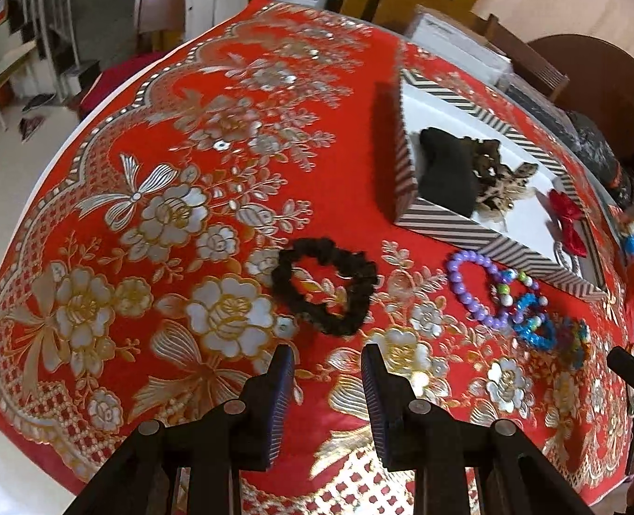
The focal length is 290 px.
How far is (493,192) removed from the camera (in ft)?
0.726

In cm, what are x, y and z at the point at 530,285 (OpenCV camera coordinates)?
(20.6, 2.4, 22.2)

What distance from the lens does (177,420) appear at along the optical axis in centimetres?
12.5

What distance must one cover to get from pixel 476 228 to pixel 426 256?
4.6 centimetres

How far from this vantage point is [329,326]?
0.157 m

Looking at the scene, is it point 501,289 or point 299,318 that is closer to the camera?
point 299,318

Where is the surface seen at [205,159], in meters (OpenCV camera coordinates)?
(-0.087, -0.078, 0.205)

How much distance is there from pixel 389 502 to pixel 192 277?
18.7 cm

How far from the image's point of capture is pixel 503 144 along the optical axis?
1.101 ft

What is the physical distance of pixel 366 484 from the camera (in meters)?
0.129

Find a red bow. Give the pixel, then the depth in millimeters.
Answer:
(569, 222), 273 millimeters

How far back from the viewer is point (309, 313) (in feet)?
0.502

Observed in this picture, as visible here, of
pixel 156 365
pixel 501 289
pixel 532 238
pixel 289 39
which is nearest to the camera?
pixel 156 365

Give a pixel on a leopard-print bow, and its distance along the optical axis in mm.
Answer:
(502,180), 211 mm

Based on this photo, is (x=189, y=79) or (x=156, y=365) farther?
(x=189, y=79)

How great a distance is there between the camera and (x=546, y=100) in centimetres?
60.4

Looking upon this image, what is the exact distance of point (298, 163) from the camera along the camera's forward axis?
22.2cm

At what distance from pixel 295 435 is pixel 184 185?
0.593 ft
